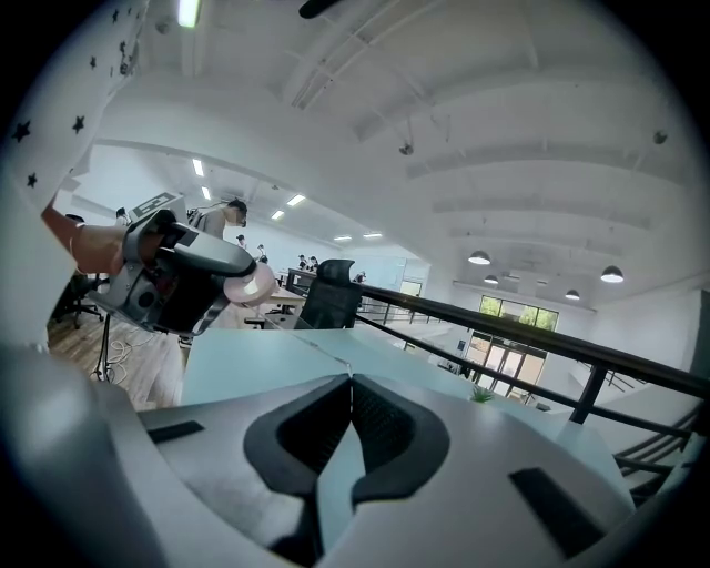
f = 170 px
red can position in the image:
Not in this picture
